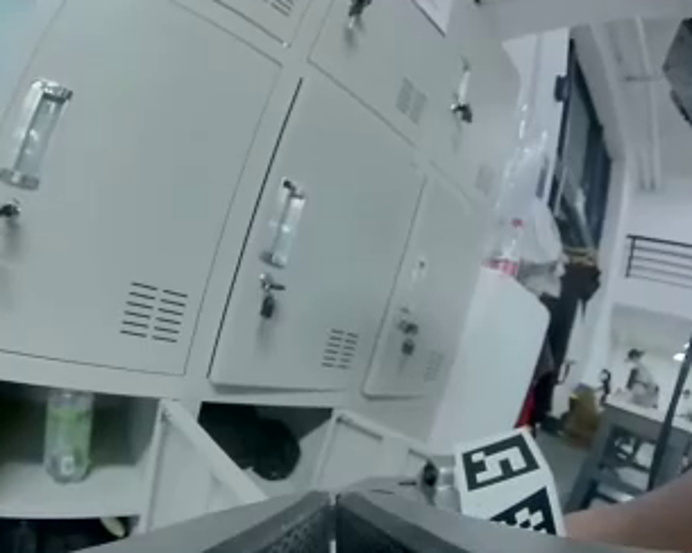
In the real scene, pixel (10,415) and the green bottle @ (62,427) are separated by 227 millimeters, point to point.
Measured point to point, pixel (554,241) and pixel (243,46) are 1528 millimeters apart.
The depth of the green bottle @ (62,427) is 373 millimeters.
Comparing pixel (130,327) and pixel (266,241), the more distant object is pixel (266,241).
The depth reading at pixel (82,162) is 293 millimeters.
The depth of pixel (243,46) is 388 millimeters.
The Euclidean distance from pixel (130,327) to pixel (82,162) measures 185 millimeters.
